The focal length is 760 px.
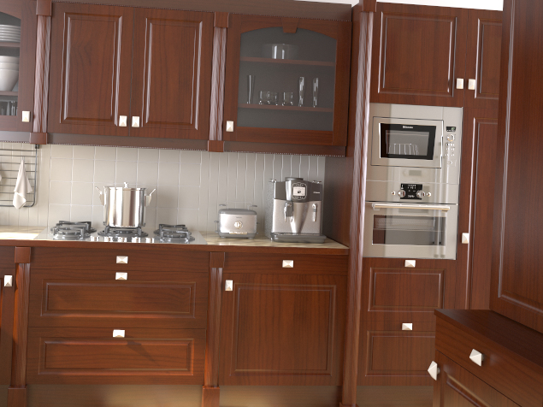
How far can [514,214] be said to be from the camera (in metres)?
2.26

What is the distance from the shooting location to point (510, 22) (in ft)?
7.56

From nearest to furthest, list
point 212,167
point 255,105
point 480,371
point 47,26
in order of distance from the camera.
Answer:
point 480,371
point 47,26
point 255,105
point 212,167

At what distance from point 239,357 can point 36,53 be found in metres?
1.76

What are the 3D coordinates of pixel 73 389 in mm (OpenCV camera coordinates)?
(-938, 876, 3590)

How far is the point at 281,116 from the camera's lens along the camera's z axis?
3770 mm

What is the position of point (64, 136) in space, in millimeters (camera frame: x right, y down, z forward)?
(-1001, -324, 3605)

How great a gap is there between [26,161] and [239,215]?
119cm

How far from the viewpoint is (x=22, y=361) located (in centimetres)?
350

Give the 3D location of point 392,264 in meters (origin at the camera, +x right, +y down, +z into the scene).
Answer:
(0.59, 0.30, 3.80)

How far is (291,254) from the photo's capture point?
146 inches

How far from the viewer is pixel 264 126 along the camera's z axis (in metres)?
3.76

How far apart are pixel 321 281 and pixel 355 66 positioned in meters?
1.08

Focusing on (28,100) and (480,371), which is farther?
(28,100)

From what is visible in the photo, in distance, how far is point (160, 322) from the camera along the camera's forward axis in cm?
362

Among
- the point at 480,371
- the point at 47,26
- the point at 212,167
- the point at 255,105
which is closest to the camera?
the point at 480,371

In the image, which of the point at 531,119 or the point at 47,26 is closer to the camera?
the point at 531,119

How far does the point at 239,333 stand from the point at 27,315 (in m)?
1.00

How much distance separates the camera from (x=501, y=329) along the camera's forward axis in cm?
214

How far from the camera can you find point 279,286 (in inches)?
146

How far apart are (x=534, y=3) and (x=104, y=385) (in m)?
2.56

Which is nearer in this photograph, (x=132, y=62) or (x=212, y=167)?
(x=132, y=62)

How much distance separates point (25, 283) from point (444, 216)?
2.05 m
